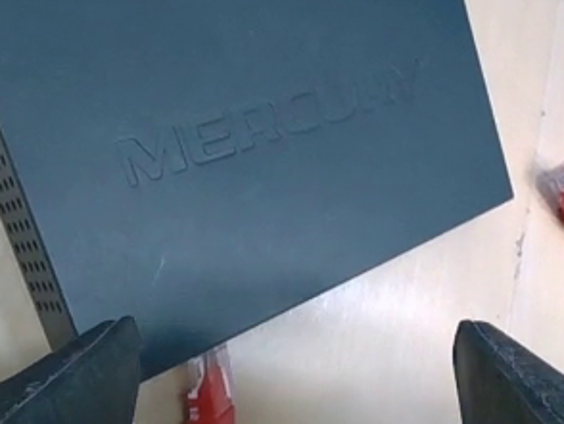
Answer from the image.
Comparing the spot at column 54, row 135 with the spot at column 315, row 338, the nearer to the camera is the spot at column 54, row 135.
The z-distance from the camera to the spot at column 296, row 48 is twenty-one centimetres.
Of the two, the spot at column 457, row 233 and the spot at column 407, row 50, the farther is the spot at column 457, row 233.
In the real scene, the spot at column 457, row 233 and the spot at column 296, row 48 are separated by ten centimetres, point to point.
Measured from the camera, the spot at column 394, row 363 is twenty-five centimetres away.
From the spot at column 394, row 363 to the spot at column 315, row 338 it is three centimetres.
